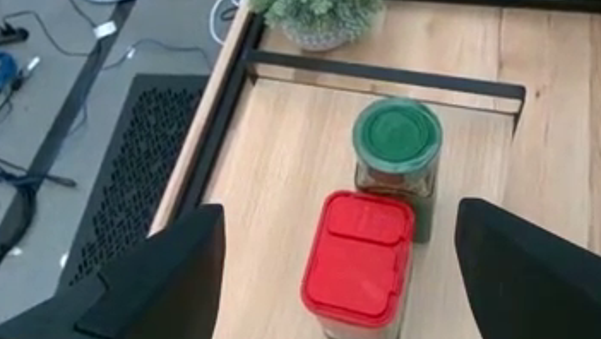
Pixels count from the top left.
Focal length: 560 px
Prompt: Depth of the green-lidded jar at pixel (398,146) from the viewer?
Response: 27.4 cm

Prompt: What is the distance between the camera and the spot at (314,213)?
Response: 38.2 cm

Prompt: Of the spot at (67,117) and the red tin at pixel (357,257), is the latter farther from the camera?
Response: No

Prompt: For this image, determine the depth of the spot at (267,79).
Response: 43.6 cm

Prompt: Tell me the distance between the camera and the spot at (28,4).
Response: 200.0 cm

Prompt: What margin of depth does the spot at (161,211) have over the spot at (117,315)?
Response: 49.7 cm

Prompt: Give me the depth of the spot at (428,84).
Response: 37.4 cm

Prompt: What's the straight distance from the spot at (67,117) over to the green-lidded jar at pixel (398,146)?
Response: 165.8 cm

